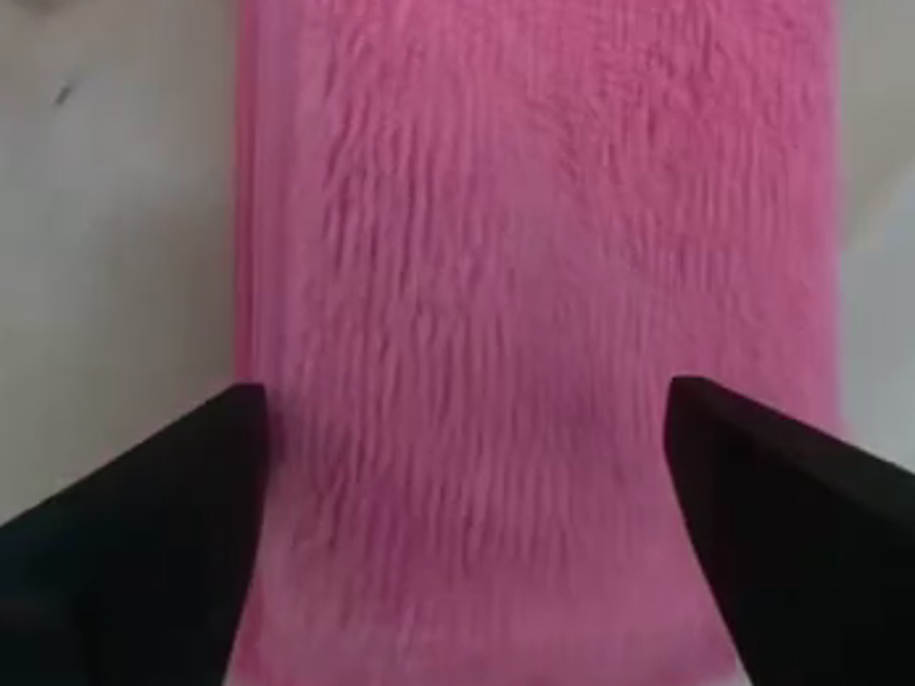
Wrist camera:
**Question:** The pink towel at (539,54) within 40 mm of the fingers' ends?
**Answer:** nope

